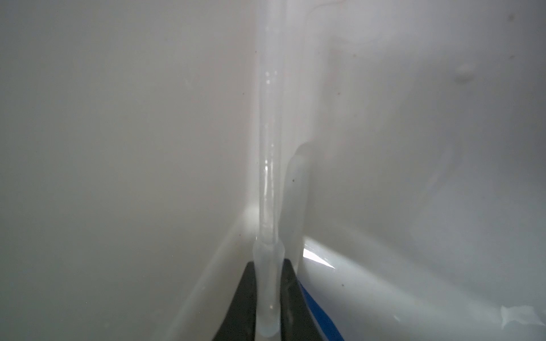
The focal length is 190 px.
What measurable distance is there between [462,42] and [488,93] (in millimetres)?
21

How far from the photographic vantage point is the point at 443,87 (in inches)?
3.11

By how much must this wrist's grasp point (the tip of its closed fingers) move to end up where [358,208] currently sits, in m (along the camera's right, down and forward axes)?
(0.050, -0.028, 0.007)

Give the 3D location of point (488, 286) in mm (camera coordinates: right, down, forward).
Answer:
(98, 50, 84)

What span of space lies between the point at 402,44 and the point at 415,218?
0.074m

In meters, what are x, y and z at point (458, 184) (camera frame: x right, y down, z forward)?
(0.083, 0.008, 0.082)

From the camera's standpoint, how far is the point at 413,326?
0.100 metres

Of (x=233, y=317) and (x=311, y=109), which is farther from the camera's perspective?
(x=311, y=109)

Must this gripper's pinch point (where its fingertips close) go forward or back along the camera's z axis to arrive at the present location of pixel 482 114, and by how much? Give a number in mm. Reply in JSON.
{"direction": "back", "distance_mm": 19}

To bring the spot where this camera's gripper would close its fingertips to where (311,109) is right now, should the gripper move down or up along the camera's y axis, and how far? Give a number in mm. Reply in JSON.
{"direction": "up", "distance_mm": 78}

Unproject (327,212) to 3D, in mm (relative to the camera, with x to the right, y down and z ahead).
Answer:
(35, 26, 109)

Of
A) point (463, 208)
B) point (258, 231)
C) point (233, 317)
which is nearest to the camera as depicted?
point (233, 317)

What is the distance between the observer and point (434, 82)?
0.080 m

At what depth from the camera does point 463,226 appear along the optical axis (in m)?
0.084

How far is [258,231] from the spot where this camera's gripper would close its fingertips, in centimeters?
3.5

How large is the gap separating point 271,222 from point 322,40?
0.100m

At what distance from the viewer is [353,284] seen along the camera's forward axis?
0.357 ft

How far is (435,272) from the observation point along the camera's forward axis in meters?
0.091

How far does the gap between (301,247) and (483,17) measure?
4.95 inches

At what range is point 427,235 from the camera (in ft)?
0.295

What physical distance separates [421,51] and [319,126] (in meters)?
0.050

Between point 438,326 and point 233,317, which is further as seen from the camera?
point 438,326

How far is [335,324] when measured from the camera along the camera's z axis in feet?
0.383

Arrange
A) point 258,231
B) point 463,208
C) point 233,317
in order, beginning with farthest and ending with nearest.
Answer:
point 258,231 > point 463,208 > point 233,317

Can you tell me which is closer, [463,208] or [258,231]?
[463,208]

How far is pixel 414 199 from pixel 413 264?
32mm

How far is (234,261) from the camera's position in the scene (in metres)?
0.140
